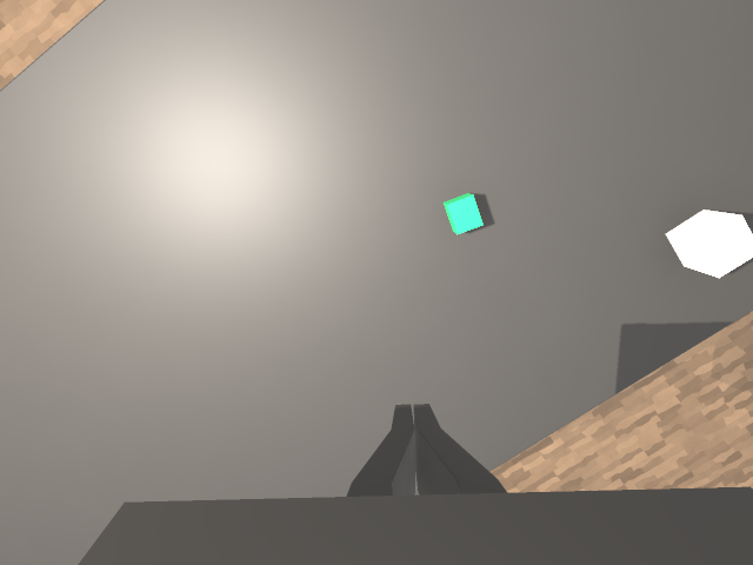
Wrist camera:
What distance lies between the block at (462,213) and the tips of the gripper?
approximately 24.7 centimetres
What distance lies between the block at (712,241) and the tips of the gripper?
approximately 32.1 centimetres
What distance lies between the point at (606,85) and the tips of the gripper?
approximately 34.1 centimetres
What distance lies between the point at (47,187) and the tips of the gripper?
approximately 38.7 centimetres
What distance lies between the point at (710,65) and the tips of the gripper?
approximately 39.1 centimetres
